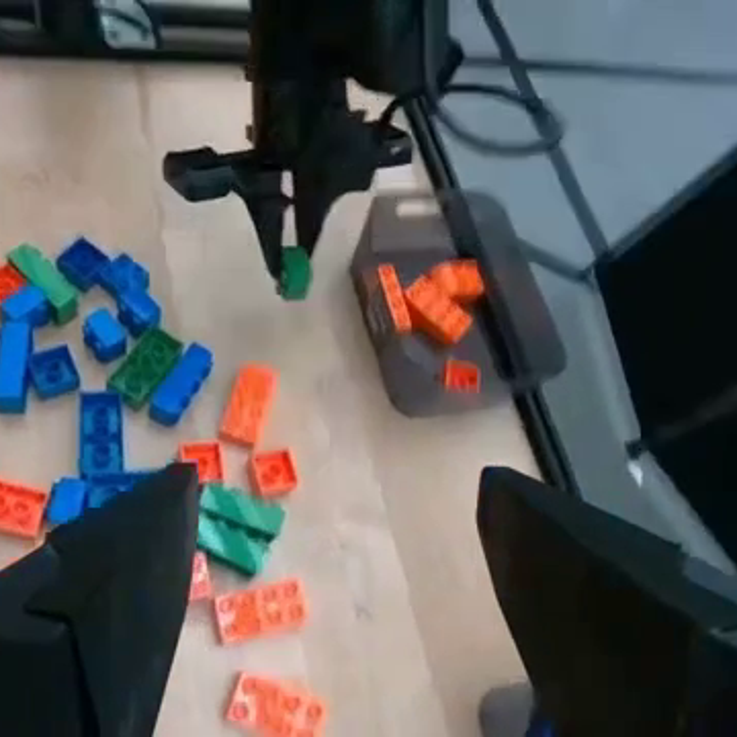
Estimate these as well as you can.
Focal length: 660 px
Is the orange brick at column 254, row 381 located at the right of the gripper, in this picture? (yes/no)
No
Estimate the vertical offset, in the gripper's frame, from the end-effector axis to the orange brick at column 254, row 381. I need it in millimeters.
144 millimeters down
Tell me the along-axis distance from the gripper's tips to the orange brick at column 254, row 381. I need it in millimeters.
413 millimeters
